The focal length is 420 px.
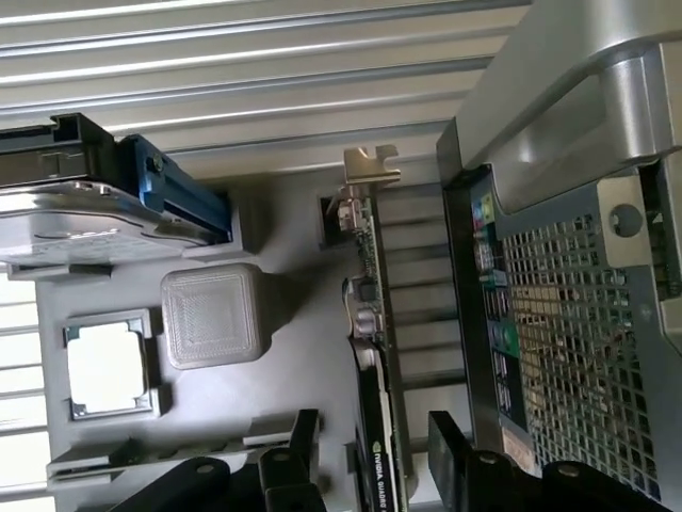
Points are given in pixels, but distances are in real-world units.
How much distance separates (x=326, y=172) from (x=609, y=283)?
17.8 cm

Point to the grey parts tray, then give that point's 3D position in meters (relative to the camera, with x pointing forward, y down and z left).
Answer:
[278,224], at (0.266, -0.023, 0.039)

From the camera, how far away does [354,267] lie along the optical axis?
0.26m

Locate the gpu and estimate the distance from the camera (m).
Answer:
[369,268], 0.194 m

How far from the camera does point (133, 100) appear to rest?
0.28 metres

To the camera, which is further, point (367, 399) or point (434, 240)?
point (434, 240)

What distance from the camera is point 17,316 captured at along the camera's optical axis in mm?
267

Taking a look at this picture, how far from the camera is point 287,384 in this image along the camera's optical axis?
0.850 ft

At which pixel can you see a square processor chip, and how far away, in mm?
[107,367], 245 mm

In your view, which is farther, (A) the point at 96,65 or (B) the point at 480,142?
(A) the point at 96,65

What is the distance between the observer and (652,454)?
0.12 metres

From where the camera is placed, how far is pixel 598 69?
0.11 meters

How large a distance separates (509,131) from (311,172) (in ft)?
0.44

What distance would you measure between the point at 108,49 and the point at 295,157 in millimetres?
147

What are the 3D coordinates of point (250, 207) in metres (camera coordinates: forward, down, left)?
(0.262, -0.033, 0.056)

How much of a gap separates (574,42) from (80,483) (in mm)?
301

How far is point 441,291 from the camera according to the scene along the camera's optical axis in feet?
0.87

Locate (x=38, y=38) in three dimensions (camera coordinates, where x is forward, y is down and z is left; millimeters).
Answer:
(278, -149, 202)

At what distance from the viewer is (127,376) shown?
0.24 metres

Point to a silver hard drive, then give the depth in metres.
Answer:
[63,213], 0.127 metres

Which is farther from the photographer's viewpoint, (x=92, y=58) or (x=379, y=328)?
(x=92, y=58)
